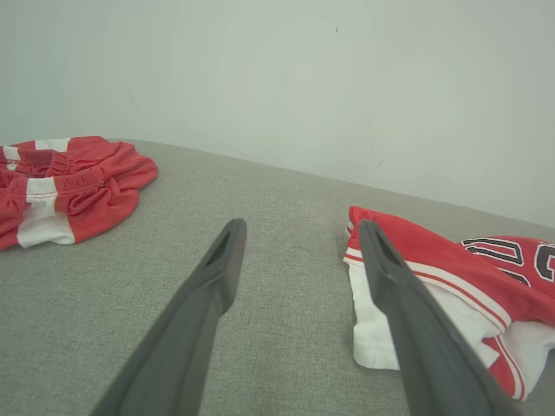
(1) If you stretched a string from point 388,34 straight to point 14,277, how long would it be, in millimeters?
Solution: About 698 mm apart.
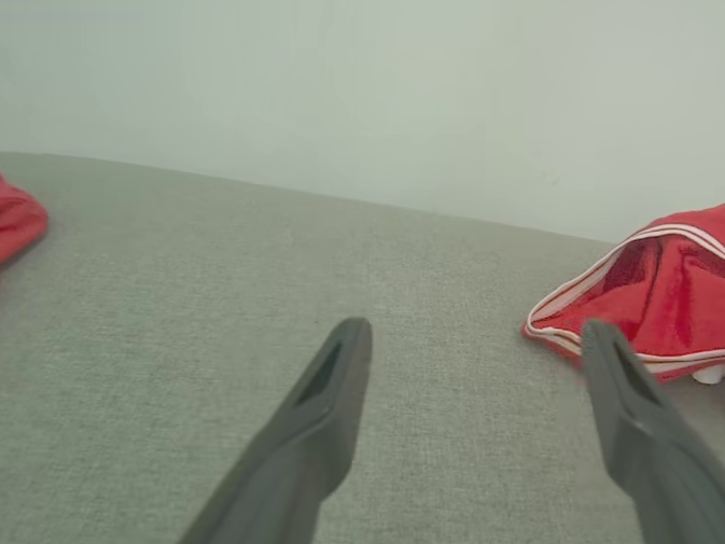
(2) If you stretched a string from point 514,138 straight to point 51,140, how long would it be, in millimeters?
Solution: About 547 mm apart.
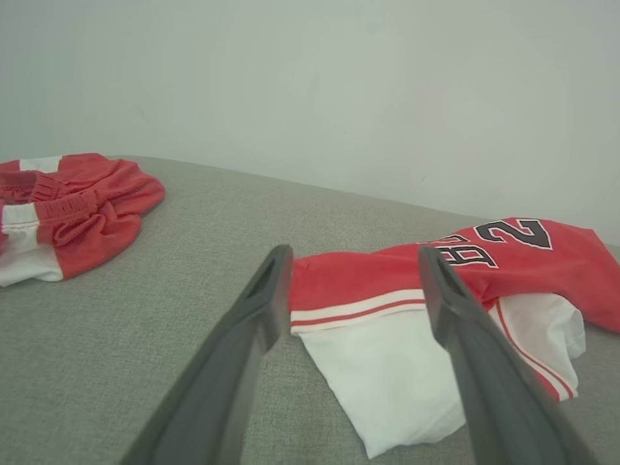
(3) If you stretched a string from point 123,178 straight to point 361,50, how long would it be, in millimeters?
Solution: About 463 mm apart.
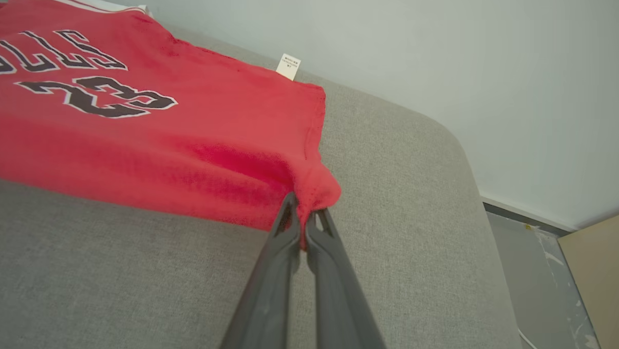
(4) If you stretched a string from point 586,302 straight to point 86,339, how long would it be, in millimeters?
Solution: About 1241 mm apart.
